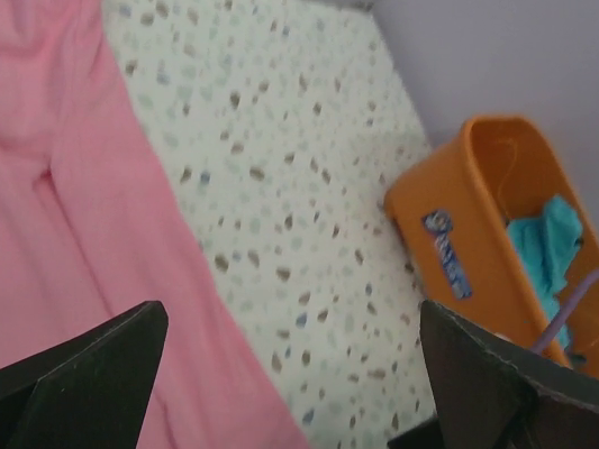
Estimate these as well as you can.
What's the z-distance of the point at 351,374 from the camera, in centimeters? Approximately 50.7 cm
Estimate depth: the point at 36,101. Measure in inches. Approximately 16.3 in
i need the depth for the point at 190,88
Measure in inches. Approximately 20.7 in
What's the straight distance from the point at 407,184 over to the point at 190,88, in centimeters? Approximately 31.1 cm
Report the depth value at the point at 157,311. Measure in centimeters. Approximately 14.1 cm
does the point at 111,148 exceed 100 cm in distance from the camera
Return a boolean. False
